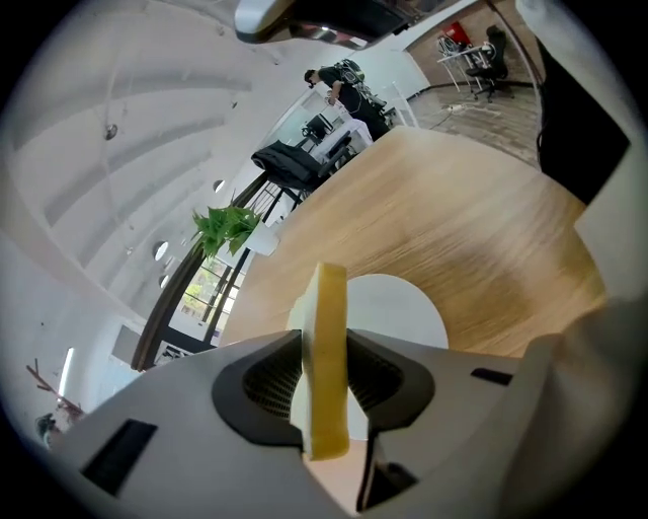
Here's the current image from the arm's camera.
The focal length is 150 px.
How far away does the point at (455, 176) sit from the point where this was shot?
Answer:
16.6 centimeters
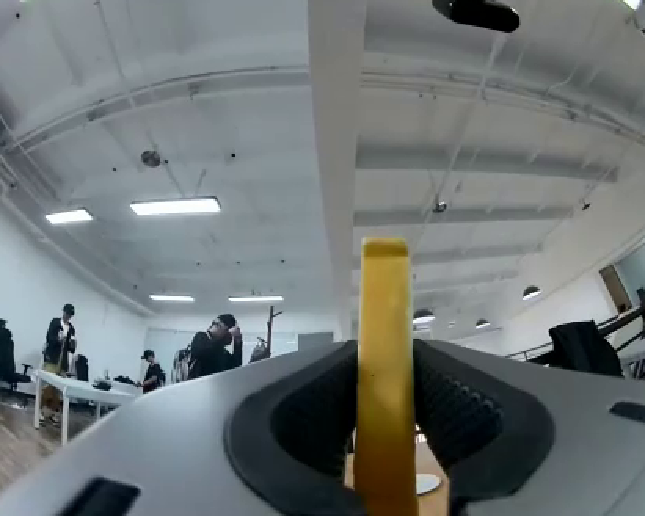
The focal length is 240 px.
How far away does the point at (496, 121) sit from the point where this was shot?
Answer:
222.6 centimeters
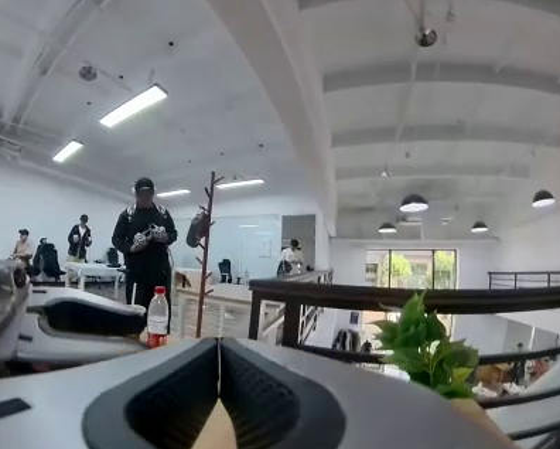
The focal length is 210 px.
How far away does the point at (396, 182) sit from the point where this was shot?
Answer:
597.9 centimeters
